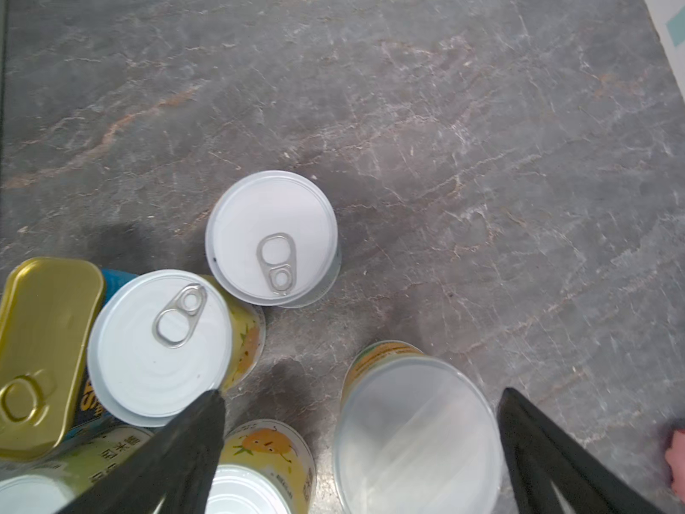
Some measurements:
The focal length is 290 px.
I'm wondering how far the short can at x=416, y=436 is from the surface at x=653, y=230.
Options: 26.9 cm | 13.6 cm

26.9 cm

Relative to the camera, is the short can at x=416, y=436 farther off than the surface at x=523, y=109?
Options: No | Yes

No

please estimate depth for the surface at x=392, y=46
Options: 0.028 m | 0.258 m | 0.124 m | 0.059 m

0.258 m

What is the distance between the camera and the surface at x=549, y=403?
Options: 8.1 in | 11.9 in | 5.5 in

8.1 in

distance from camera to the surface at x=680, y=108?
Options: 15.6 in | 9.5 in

9.5 in

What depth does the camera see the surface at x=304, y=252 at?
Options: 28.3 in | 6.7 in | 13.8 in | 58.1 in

6.7 in

